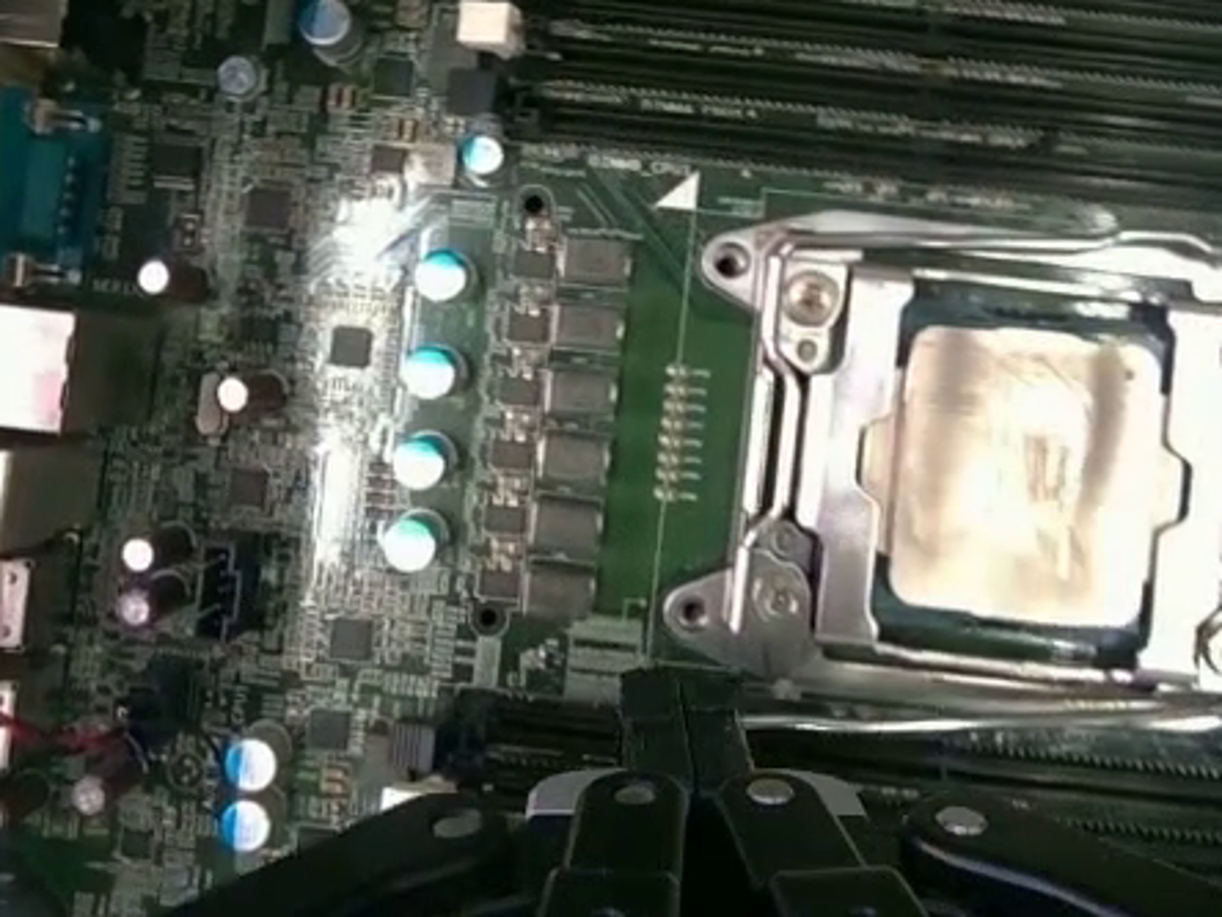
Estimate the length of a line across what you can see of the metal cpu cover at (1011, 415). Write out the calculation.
Real span: about 7.4 cm
Endpoints: (988, 711), (1026, 236)
Span in the image = sqrt((1026 - 988)^2 + (711 - 236)^2) = 477 px
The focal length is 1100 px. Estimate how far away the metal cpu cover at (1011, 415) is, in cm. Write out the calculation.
Distance from the camera = focal length * real span / span in the image = 1100 * 7.4 / 477 = 17.1 cm
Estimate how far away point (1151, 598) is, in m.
0.164
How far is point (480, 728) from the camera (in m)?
0.169
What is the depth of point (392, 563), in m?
0.172
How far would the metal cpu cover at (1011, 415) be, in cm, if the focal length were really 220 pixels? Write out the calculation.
Distance from the camera = focal length * real span / span in the image = 220 * 7.4 / 477 = 3.4 cm
